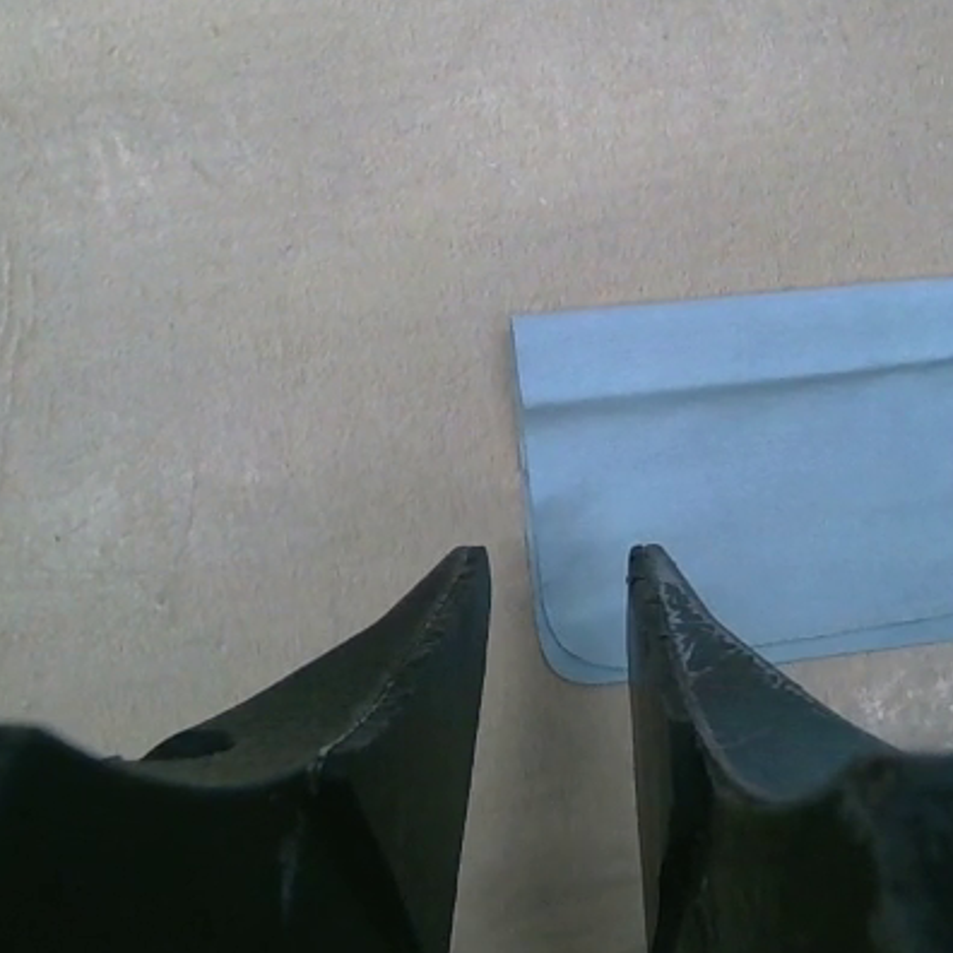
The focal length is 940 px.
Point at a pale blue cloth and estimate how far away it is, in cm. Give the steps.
Pixel: (898, 463)
Edge pixels: (858, 287), (891, 645)
Span in the image = sqrt((891 - 858)**2 + (645 - 287)**2) = 360 px
Real span ~ 6.8 cm
Distance = focal length * real span / span in the image = 940 * 6.8 / 360 = 17.8 cm
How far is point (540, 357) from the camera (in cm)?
17.2
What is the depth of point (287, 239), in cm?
17.0
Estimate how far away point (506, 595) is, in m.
0.168
